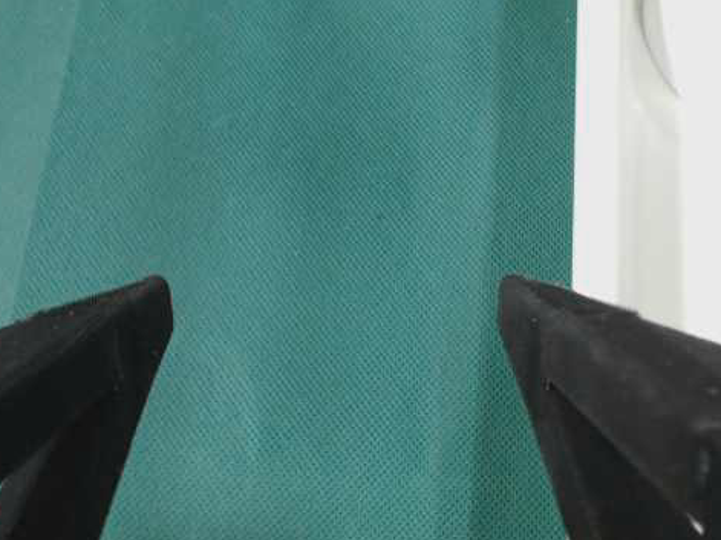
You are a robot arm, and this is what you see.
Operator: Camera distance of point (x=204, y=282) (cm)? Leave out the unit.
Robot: 26
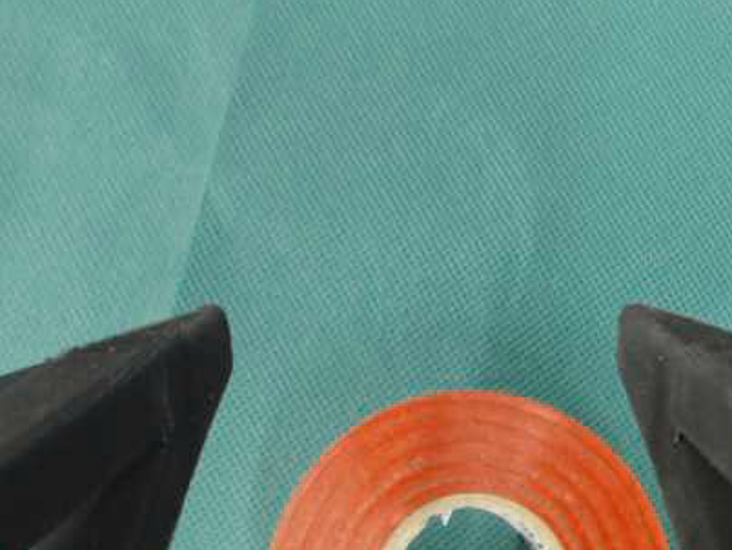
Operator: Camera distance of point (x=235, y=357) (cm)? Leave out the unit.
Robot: 23
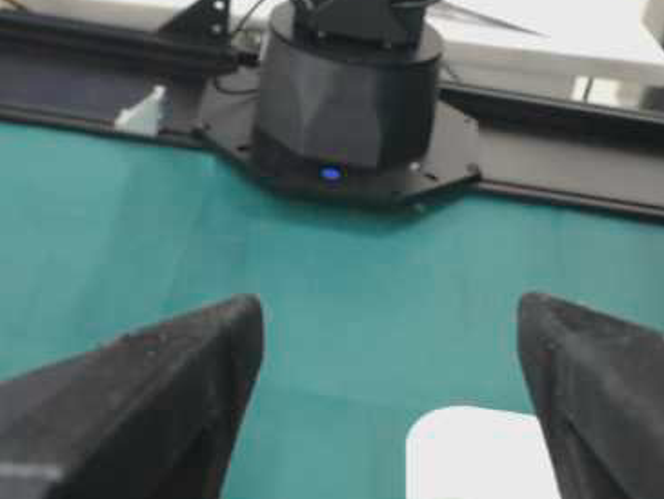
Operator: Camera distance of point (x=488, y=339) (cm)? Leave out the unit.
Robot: 68
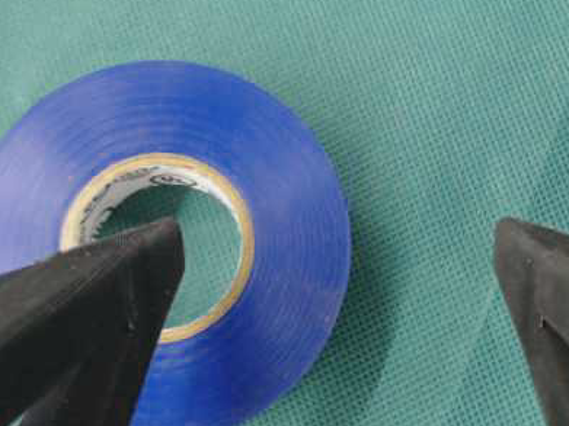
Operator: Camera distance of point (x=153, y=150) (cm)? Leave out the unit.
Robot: 19
